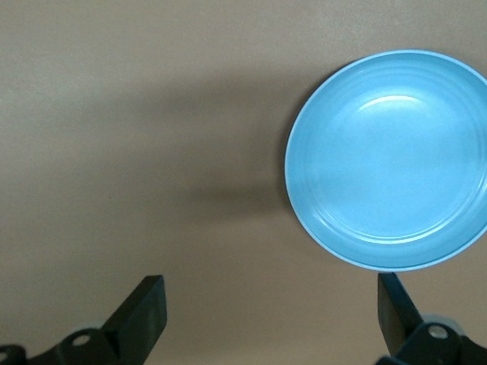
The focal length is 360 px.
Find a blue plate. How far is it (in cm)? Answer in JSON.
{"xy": [402, 150], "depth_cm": 32.2}
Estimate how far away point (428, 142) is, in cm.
32.0
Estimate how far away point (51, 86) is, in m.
0.32
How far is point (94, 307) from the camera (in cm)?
37.2
